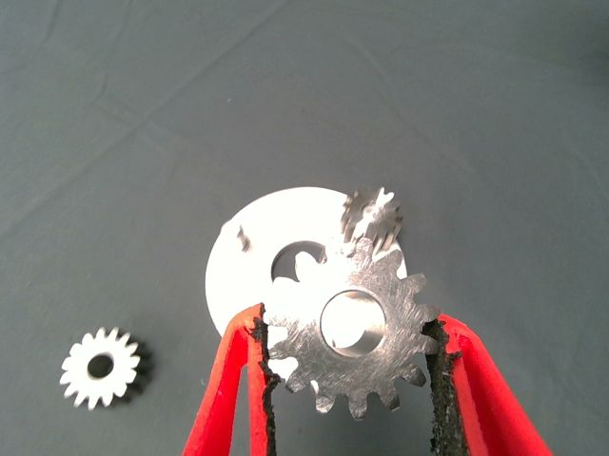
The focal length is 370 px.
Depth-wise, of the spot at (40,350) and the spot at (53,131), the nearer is the spot at (40,350).
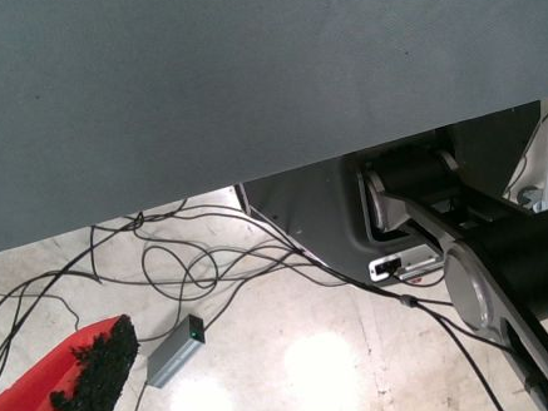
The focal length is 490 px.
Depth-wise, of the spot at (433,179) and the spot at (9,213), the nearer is the spot at (9,213).
